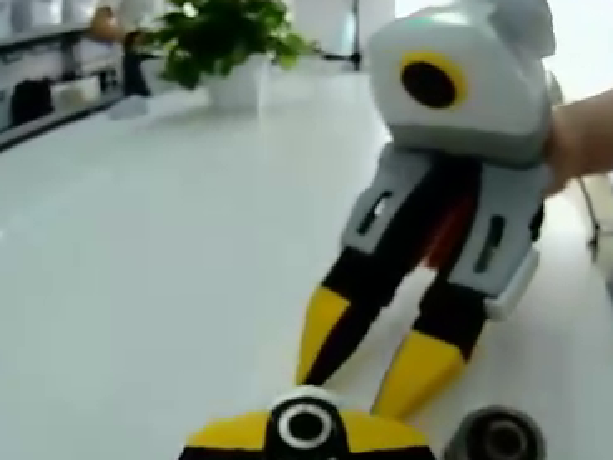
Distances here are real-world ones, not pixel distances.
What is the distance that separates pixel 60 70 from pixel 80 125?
1914 mm

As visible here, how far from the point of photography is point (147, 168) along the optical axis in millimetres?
429

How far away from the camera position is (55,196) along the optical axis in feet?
1.193

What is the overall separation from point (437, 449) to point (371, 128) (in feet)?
1.813

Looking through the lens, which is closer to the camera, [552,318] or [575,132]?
[575,132]

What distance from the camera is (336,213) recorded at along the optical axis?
0.306m

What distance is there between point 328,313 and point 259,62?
69.0cm

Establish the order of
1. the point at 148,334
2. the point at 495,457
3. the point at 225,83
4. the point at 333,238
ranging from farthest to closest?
the point at 225,83 > the point at 333,238 > the point at 148,334 > the point at 495,457

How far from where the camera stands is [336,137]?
0.536 metres

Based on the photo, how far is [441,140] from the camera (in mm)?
145

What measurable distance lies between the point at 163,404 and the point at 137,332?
55mm

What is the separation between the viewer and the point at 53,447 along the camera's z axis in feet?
0.352

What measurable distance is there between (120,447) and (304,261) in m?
0.166

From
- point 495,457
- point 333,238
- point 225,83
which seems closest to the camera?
point 495,457

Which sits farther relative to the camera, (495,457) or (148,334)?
(148,334)

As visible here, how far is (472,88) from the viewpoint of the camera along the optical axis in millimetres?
112

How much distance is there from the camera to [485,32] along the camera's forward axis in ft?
0.327

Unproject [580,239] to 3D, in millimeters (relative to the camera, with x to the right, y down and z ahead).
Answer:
(270, 6, 272)

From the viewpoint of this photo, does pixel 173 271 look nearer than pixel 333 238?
Yes

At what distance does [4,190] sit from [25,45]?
2065 mm

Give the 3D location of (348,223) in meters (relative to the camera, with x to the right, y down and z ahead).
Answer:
(0.020, -0.003, 0.168)

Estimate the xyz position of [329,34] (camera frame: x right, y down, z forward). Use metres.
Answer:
(0.355, -2.880, 4.620)

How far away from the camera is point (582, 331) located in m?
0.171
